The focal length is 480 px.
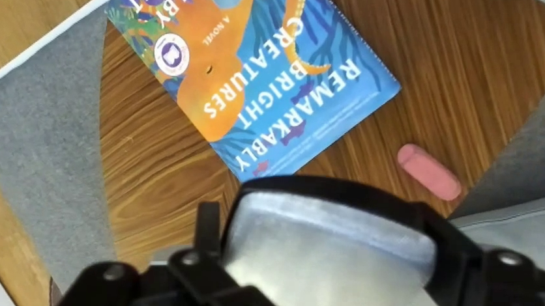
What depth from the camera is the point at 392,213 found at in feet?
0.45

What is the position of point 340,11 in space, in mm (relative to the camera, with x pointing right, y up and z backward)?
(55, 116, -407)

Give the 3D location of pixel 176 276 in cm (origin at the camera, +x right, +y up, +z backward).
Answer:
(-2.3, -3.0, -11.2)

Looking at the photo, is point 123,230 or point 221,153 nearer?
point 221,153

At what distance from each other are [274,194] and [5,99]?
1260mm

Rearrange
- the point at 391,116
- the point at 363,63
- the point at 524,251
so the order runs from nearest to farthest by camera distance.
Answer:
the point at 363,63
the point at 391,116
the point at 524,251

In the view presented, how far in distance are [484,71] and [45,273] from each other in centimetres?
205.4

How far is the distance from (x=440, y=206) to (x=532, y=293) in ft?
1.07

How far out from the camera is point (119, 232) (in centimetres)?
57.3

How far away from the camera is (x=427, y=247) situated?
138 mm

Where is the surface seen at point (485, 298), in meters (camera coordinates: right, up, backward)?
(0.043, -0.030, -0.101)

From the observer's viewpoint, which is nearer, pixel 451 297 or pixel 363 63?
pixel 451 297

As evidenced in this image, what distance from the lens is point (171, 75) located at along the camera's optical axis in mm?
438

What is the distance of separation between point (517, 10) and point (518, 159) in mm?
539

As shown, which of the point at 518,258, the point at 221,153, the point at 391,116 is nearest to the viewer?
the point at 518,258

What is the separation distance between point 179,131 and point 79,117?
2.277 feet

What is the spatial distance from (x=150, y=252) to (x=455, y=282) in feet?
1.57

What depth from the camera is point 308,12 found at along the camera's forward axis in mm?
384

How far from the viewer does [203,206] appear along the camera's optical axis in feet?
0.50

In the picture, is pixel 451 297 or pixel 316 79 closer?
pixel 451 297

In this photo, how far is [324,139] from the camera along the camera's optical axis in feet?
1.33

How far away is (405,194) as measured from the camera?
0.43m

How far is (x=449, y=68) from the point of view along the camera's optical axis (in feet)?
1.28
